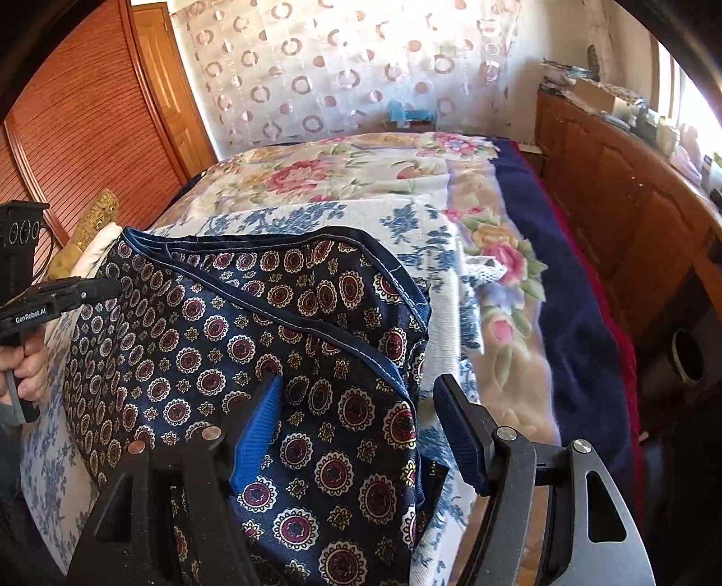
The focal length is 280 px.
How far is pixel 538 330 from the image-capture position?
39.5cm

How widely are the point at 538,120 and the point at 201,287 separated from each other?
212.3cm

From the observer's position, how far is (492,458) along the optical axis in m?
0.065

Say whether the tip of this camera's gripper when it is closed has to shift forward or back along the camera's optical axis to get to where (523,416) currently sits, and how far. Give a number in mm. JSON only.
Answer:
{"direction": "forward", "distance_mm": 181}

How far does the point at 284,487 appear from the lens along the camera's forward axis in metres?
0.097

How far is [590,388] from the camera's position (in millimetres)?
306

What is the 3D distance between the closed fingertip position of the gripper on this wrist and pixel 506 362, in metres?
0.317

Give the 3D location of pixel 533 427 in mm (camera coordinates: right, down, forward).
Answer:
(226, 162, 297)

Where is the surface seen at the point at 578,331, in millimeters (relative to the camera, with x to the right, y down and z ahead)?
(370, 44, 377)

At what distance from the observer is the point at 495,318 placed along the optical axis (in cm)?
41.1

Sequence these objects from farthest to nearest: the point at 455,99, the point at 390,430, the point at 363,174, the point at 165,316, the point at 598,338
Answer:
the point at 455,99
the point at 363,174
the point at 598,338
the point at 165,316
the point at 390,430

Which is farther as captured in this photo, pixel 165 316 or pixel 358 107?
pixel 358 107

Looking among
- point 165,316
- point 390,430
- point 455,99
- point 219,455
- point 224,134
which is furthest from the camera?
point 224,134

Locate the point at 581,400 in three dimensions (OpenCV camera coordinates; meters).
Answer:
(0.319, 0.139, 0.299)

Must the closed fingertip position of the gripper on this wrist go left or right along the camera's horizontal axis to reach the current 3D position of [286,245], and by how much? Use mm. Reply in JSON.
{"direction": "left", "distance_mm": 49}

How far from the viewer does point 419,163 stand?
0.864m

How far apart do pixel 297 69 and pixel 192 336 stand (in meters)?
1.993

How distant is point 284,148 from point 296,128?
2.437ft

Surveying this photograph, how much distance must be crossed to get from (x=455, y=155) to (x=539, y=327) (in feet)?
2.537

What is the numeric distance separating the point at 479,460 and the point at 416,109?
198.2cm

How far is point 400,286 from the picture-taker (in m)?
0.129

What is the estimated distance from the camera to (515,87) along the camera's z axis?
1.204 meters

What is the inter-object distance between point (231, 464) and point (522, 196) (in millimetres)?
868

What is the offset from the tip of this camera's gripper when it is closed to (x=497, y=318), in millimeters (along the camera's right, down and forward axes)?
(214, -16, 282)

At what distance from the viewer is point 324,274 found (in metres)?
0.148

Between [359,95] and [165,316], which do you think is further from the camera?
[359,95]

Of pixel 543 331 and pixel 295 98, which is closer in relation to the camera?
pixel 543 331
